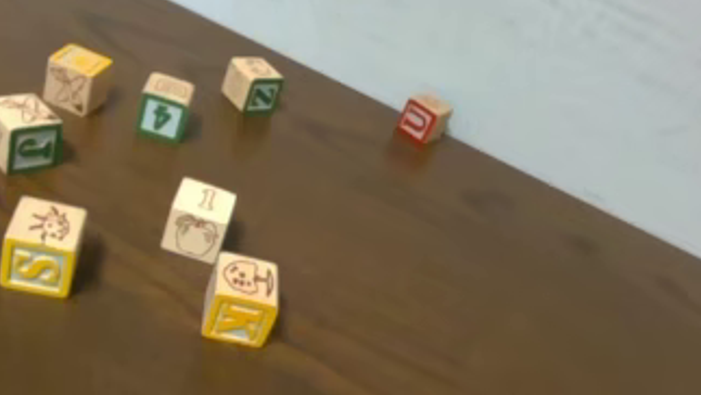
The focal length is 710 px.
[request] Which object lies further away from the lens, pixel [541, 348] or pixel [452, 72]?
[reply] Pixel [452, 72].
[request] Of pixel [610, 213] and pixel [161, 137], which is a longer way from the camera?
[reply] Pixel [610, 213].
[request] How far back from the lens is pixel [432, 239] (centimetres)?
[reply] ~47.4cm.
